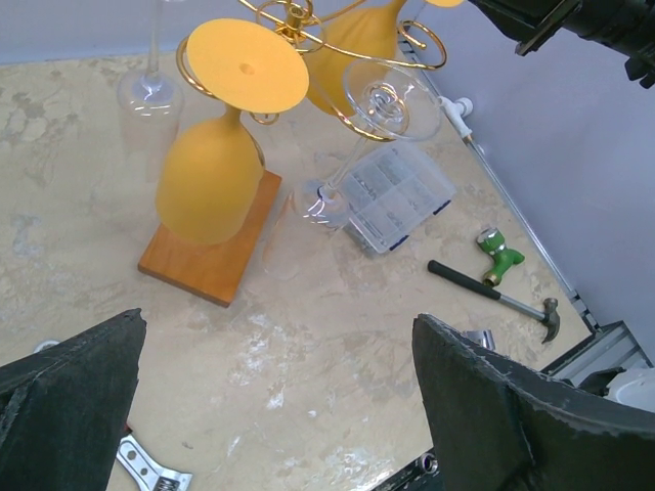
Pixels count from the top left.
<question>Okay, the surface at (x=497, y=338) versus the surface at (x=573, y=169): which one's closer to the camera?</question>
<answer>The surface at (x=497, y=338)</answer>
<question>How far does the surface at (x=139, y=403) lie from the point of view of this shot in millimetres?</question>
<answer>463 millimeters</answer>
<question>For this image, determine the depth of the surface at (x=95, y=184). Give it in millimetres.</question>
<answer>553 millimeters</answer>
